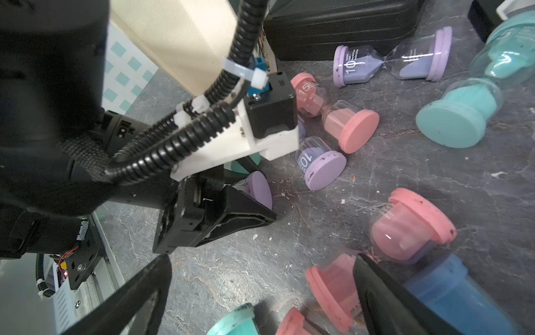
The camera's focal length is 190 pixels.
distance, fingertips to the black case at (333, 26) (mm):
256
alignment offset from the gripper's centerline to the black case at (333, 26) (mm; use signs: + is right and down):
(82, -124)
